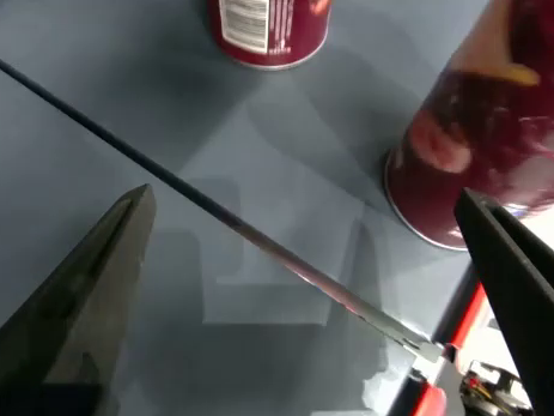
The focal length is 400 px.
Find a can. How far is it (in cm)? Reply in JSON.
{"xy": [269, 26], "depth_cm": 18.6}
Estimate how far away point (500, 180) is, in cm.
13.0
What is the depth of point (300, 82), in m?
0.214
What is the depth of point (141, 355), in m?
0.165
